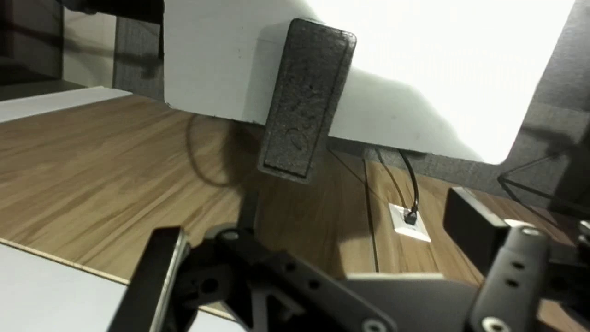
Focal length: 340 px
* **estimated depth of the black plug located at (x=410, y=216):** 80.1 cm.
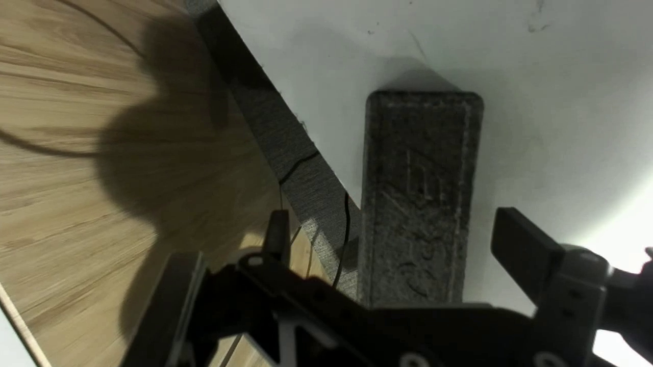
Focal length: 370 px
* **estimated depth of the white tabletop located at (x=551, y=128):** 18.3 cm.
